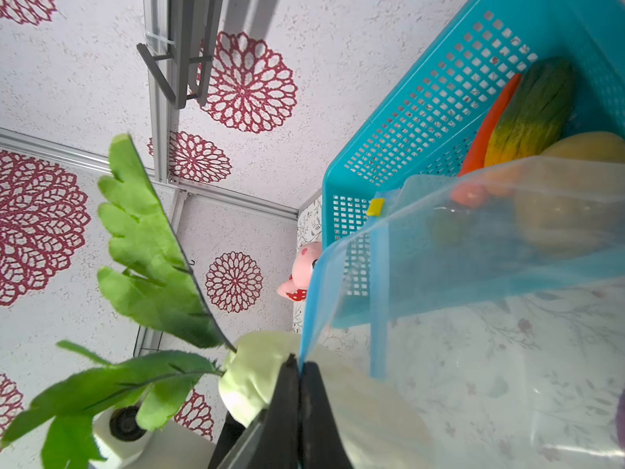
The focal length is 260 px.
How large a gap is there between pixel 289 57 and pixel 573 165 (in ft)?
1.308

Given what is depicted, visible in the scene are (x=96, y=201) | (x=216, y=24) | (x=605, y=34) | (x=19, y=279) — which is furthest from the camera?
(x=96, y=201)

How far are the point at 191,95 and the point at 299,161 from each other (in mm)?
325

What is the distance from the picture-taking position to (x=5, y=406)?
502 millimetres

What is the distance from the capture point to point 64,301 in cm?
58.5

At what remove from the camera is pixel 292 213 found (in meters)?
0.908

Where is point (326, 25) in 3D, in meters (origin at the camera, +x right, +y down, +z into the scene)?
(0.020, -0.294, 0.387)

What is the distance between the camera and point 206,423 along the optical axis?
0.654m

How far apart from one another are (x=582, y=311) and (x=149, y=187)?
0.321 meters

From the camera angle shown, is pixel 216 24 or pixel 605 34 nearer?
pixel 605 34

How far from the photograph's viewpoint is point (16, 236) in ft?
1.879

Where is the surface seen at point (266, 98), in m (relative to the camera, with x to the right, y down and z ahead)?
(-0.092, -0.250, 0.505)

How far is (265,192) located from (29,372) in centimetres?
66.3

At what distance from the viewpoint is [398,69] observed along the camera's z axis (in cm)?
44.7

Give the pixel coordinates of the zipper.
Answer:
[318,284]

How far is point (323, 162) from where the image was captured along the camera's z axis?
673mm

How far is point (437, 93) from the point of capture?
1.078ft

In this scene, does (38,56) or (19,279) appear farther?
(19,279)
